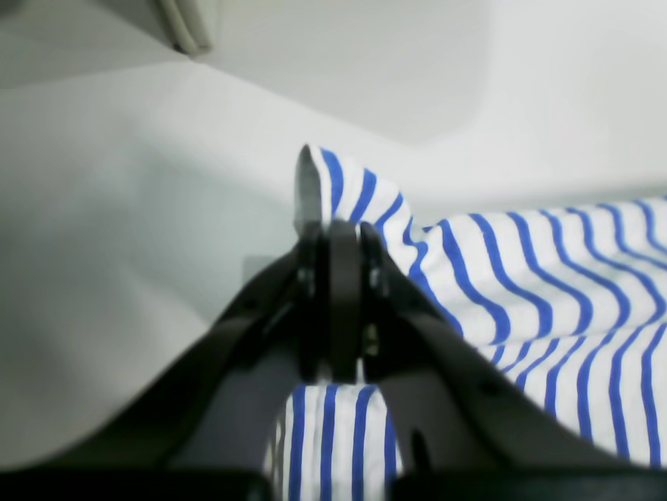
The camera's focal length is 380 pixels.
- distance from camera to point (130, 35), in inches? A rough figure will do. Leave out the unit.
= 10
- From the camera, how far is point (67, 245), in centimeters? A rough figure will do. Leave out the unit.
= 23
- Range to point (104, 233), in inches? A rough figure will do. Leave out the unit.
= 9
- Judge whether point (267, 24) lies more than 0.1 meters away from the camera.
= Yes
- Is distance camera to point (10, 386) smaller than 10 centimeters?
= No
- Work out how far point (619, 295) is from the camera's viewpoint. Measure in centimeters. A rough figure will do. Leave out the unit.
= 19
